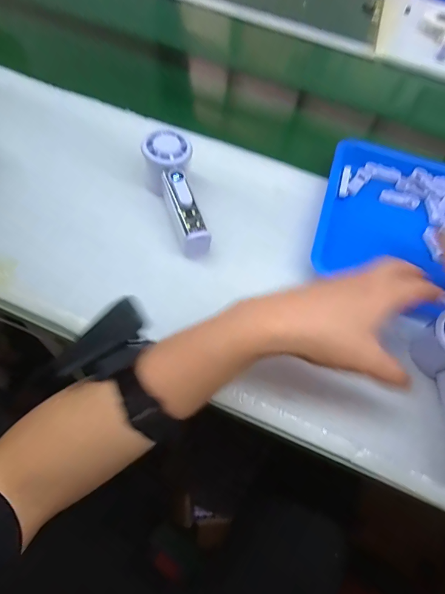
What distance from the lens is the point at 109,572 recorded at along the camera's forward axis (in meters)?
0.663

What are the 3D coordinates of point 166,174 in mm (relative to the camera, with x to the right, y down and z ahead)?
(-64, -141, 401)

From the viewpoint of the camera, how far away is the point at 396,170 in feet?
1.615

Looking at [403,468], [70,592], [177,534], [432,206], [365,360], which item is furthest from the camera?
[177,534]

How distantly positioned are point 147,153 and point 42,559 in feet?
2.310

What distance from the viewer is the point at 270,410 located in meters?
0.325

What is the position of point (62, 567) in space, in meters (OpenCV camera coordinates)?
(-0.290, 0.488, 0.630)

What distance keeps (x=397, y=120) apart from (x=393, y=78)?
9.7 cm

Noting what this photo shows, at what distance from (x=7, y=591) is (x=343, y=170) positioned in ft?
2.773

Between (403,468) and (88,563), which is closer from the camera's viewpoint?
(403,468)

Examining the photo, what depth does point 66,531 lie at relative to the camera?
646 mm

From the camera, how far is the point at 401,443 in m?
0.315

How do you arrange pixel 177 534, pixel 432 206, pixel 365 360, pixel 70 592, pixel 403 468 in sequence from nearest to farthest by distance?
pixel 365 360, pixel 403 468, pixel 432 206, pixel 70 592, pixel 177 534

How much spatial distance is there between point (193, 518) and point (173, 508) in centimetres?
4.9

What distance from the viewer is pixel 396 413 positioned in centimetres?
33.4

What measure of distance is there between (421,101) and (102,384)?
838 millimetres

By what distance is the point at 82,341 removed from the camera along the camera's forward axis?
0.252 meters

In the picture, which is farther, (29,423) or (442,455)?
(442,455)

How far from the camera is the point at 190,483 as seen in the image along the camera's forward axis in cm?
77.1

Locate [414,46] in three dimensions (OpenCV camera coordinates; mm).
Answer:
(389, -506, 706)

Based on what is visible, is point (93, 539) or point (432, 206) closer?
point (432, 206)

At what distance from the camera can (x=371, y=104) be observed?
0.794 m

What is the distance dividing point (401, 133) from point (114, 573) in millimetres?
1101
